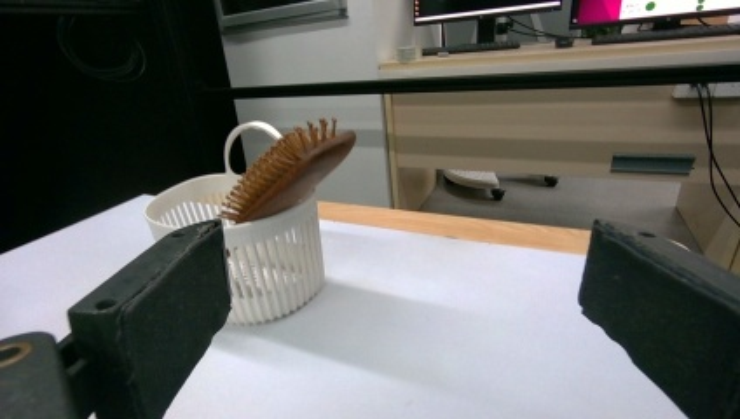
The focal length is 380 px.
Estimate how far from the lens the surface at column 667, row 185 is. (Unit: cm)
The depth is 191.1 centimetres.

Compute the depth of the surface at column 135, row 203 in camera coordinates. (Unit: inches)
About 25.5 inches.

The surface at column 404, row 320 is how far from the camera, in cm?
32.0 centimetres or so.

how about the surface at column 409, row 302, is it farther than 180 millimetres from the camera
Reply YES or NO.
YES

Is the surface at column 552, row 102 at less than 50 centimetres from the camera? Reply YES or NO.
NO

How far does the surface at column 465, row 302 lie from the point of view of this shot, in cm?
33.2 centimetres or so.

